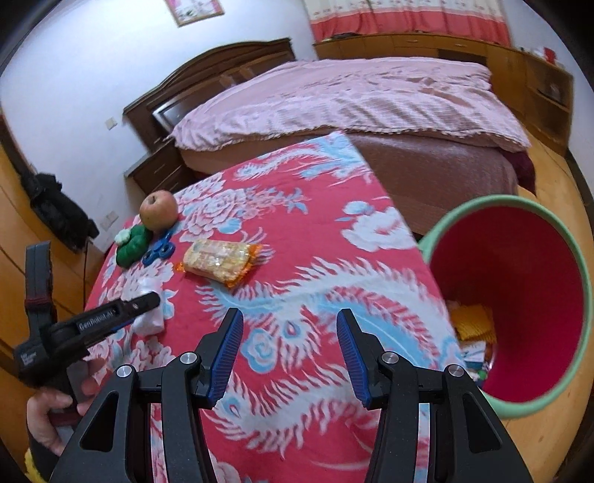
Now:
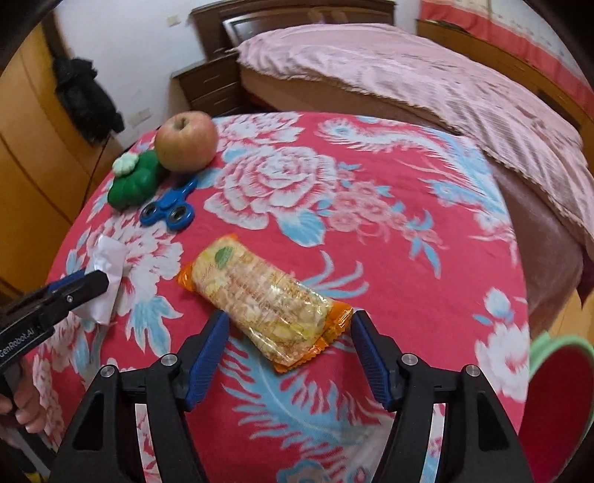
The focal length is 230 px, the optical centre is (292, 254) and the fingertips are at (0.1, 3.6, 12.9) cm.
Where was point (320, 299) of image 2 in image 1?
[243, 245]
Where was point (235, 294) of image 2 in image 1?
[204, 258]
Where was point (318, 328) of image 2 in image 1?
[245, 258]
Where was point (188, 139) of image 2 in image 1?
[160, 206]
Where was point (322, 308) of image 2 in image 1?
[245, 249]
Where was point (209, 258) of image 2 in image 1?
[190, 251]
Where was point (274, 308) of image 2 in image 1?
[222, 256]
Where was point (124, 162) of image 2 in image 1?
[122, 235]
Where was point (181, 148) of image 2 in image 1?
[157, 213]
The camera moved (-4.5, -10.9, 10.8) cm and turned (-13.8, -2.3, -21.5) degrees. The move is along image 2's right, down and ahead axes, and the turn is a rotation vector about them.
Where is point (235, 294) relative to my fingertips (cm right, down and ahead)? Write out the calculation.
In image 1: (204, 258)
Lens distortion: small
Without the rotation = (204, 258) rotated by (13.8, 2.3, 21.5) degrees = (226, 171)
Parallax in y = 171 - 294 = -123 px
Pixels from centre = 171 - 254 = -83 px
Depth = (focal length · move down - pixels from centre · move ahead) / parallax = (230 · (-10.9) - (-83) · 10.8) / (-123) = (-2507 - (-896.4)) / (-123) = -1610.6 / (-123) = 13.1 cm
Right of the camera ≈ -3.4 cm
Down from the camera ≈ 2.3 cm
Offset = (right, down, depth) - fingertips = (-3.4, 2.3, 13.1) - (0.1, 3.6, 12.9) = (-3.5, -1.3, 0.2) cm
Between the fingers? maybe
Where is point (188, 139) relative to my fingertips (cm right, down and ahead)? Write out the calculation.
In image 1: (160, 206)
Lens distortion: too large to triangulate
Estimated depth ≈ 17.8 cm
Right of the camera ≈ -9.6 cm
Down from the camera ≈ -10.7 cm
Offset = (right, down, depth) - fingertips = (-9.6, -10.7, 17.8) - (0.1, 3.6, 12.9) = (-9.7, -14.3, 4.9) cm
Between the fingers? no
